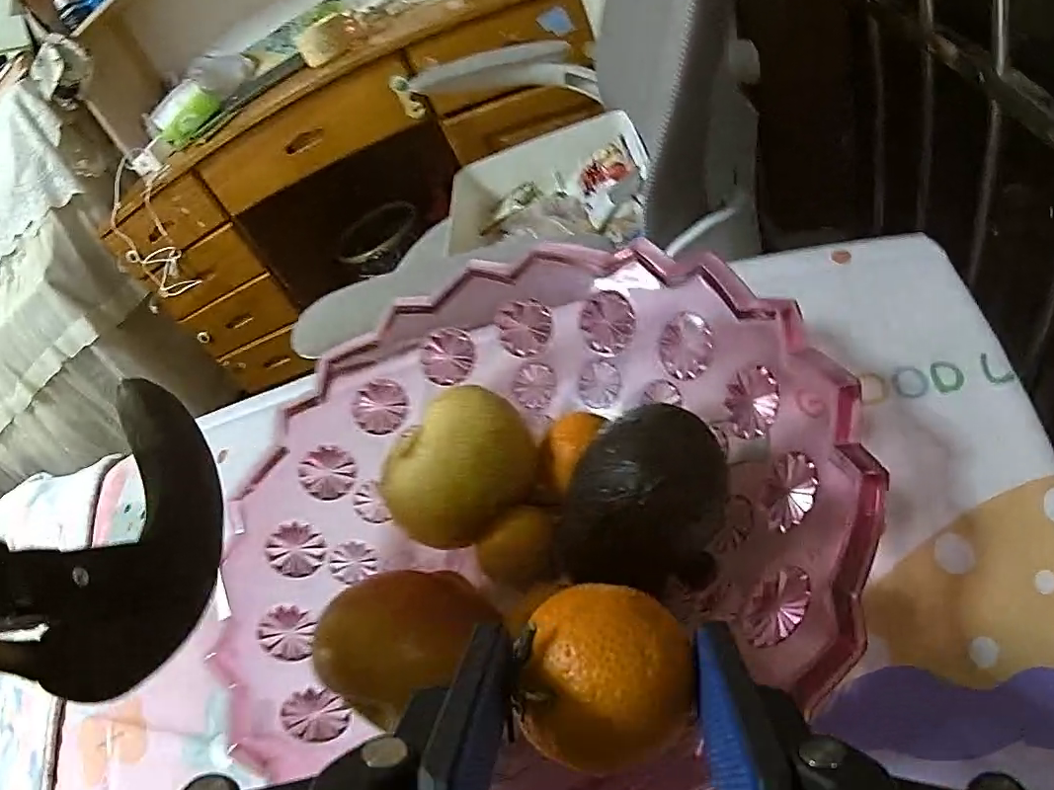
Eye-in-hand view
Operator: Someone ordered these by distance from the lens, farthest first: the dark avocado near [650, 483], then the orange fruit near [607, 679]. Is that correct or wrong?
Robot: correct
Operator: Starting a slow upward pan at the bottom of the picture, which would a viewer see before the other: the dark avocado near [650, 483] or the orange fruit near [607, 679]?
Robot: the orange fruit
